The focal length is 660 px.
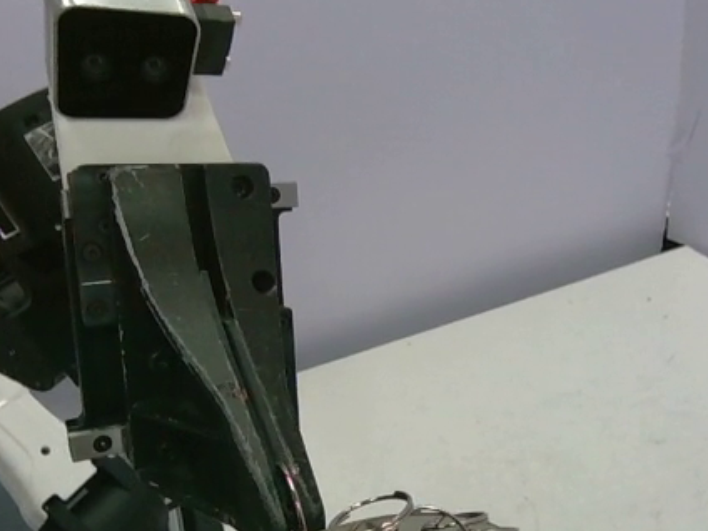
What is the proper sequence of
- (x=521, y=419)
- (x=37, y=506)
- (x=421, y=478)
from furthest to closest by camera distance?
(x=521, y=419) > (x=421, y=478) > (x=37, y=506)

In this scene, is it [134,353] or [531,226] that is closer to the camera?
[134,353]

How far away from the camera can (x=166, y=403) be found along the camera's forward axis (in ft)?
0.638

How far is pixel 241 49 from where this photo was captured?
0.653 meters

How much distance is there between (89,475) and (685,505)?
1.589 feet

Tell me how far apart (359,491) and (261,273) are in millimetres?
469

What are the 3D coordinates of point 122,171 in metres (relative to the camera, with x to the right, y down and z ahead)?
(-0.067, -0.027, 0.191)

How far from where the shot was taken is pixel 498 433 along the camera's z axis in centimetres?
65.3

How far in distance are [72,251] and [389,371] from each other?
0.602 meters

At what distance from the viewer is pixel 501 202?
0.836m

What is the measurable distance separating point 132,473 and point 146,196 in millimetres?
352

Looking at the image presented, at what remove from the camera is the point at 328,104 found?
70.7 centimetres

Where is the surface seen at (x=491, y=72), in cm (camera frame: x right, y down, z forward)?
(15.5, -21.7, 75.8)

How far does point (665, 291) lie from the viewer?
825mm

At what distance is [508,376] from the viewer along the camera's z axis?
2.387ft

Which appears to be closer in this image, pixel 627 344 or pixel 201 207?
pixel 201 207

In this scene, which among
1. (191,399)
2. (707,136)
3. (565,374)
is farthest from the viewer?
(707,136)

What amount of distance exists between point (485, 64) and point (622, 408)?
0.399 meters

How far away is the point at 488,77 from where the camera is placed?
758 mm

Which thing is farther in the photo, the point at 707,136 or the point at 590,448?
the point at 707,136

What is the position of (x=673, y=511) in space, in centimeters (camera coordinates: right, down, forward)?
(26.9, 20.7, 54.1)

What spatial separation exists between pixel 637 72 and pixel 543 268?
26.8cm

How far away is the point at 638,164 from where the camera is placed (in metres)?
0.885
